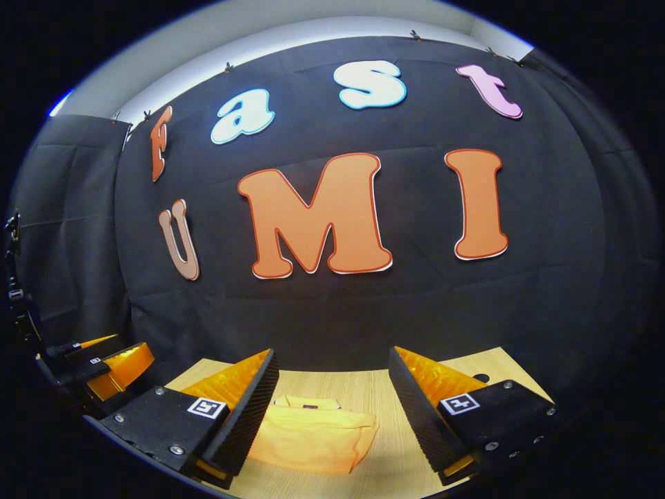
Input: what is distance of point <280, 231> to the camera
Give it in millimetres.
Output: 547 millimetres.
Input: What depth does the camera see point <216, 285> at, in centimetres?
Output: 63.0 centimetres.
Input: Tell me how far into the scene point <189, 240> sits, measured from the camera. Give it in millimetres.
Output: 622 millimetres.
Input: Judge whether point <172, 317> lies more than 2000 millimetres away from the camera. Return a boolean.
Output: False
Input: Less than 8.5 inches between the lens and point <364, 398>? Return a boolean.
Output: False
